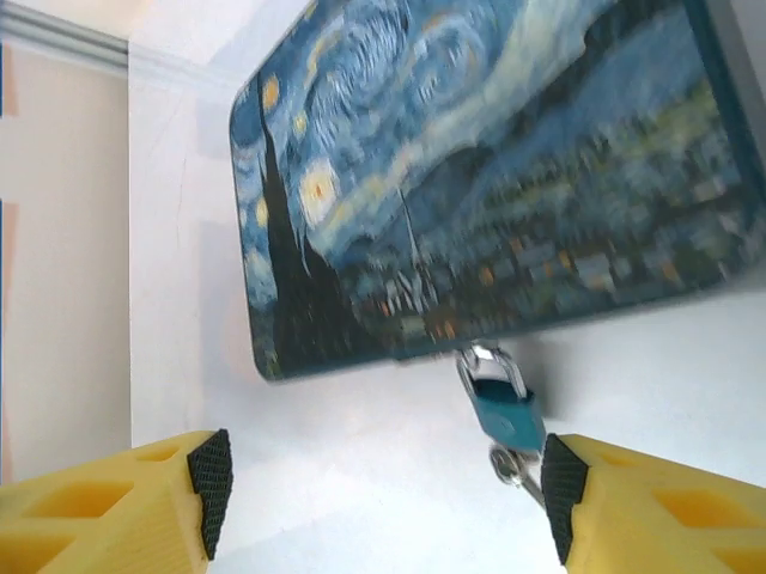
Q1. You're looking through the wrist camera. How would you move to aim straight at the key in cm? Answer in a sentence.
A1. For the TCP to aim directly at the key, the required in-plane correction is 4.9 centimeters right and 7.3 centimeters down.

Q2. How much should the end effector move right or left, up or down, and forward or back to get to the tin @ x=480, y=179 in cm? Answer in a sentence.
A2. Your fingertips get to the tin if you move the hand 2.2 centimeters right, 4.5 centimeters up and 4.2 centimeters forward.

Q3. How far ahead of your fingertips is the key, counting only the way the gripper faces in cm? Answer in a sentence.
A3. Depth-wise, along the approach, the key lies in front of the fingers by 6.6 centimeters.

